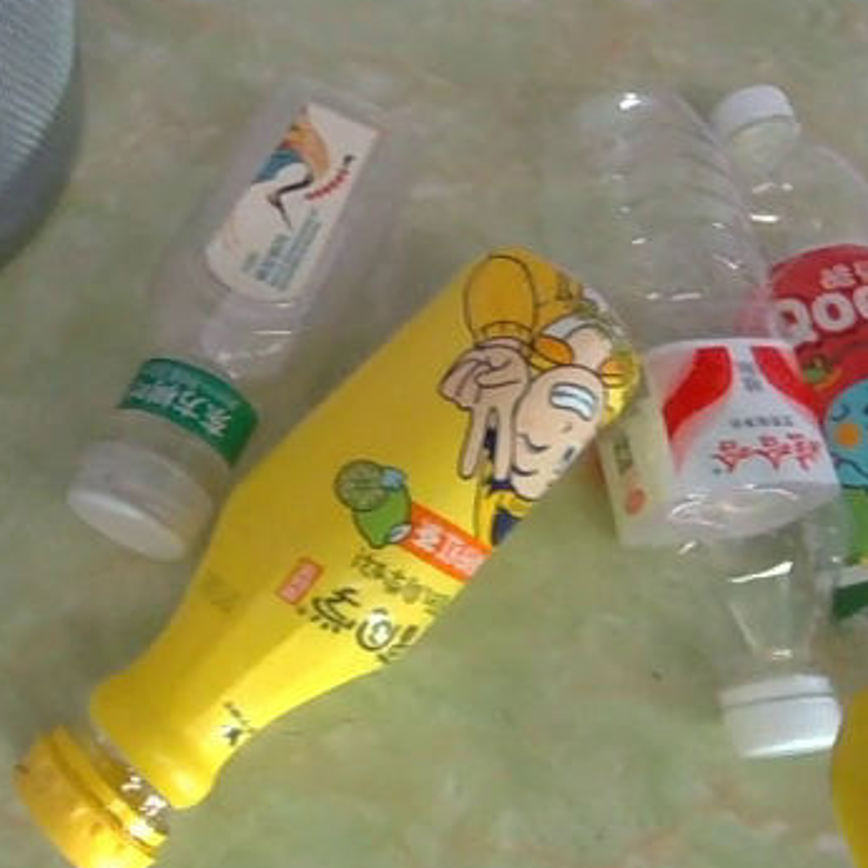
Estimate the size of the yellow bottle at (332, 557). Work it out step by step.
Actual size ≈ 20.6 cm
Edges: (50, 840), (596, 294)
Size in the image = sqrt((596 - 50)^2 + (840 - 294)^2) = 772 px
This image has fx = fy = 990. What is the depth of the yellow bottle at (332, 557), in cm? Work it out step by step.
Distance = focal length * actual size / size in the image = 990 * 20.6 / 772 = 26.4 cm
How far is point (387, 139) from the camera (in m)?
0.333
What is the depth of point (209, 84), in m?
0.405
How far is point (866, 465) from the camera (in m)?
0.308
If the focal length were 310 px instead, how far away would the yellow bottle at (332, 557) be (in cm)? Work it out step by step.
Distance = focal length * actual size / size in the image = 310 * 20.6 / 772 = 8.3 cm
